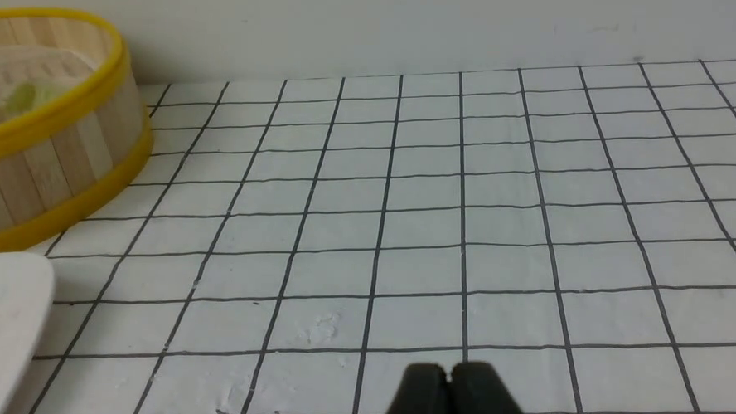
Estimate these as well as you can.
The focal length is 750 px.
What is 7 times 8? It's 56.
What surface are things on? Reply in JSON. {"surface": "white with a grid of dark lines"}
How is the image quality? The lighting is fairly even and the image is slightly soft but clear enough.
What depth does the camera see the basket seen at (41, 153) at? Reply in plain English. The basket seen at (41, 153) is at a depth of 443 millimeters.
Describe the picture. A mostly empty white surface with a dark grid has a round, yellow-rimmed container and part of a white object at the left, with dark gripper tips at the bottom edge.
